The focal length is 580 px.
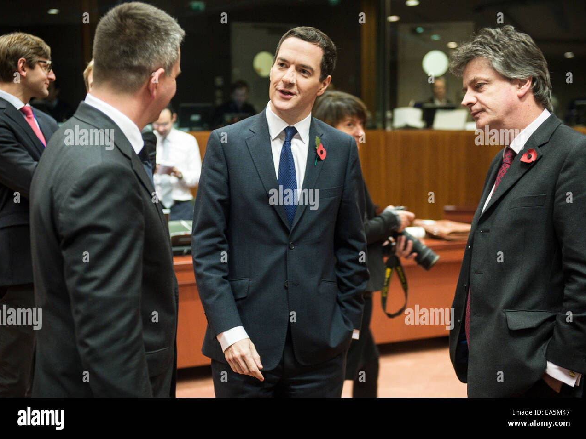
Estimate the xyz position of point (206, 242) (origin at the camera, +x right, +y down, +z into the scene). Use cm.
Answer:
(-26, 7, 173)

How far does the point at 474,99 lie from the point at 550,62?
5732mm

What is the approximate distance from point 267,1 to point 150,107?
530cm

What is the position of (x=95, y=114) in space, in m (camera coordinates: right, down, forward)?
(-0.43, -0.23, 1.27)

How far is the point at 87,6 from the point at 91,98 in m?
4.79

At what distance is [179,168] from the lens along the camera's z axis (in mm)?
4775

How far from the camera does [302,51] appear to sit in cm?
185

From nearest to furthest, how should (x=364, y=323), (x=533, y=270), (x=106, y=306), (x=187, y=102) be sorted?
1. (x=106, y=306)
2. (x=533, y=270)
3. (x=364, y=323)
4. (x=187, y=102)

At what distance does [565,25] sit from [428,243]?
4070mm

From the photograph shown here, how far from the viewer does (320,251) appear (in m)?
1.81

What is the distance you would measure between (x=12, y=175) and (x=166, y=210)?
132cm

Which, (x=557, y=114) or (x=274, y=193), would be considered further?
(x=557, y=114)

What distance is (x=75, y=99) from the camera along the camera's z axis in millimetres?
5440

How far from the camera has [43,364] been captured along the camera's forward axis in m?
1.23

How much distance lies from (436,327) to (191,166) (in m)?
2.37

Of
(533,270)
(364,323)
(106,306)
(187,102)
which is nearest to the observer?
(106,306)

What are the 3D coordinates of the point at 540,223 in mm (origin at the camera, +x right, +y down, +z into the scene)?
(687, 12, 1615)

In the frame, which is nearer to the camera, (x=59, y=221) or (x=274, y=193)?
(x=59, y=221)

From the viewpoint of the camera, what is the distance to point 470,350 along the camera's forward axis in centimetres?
174

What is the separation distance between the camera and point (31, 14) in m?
5.34

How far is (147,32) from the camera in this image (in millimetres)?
1303

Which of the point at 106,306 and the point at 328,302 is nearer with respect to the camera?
the point at 106,306

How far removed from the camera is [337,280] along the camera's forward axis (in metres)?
1.91
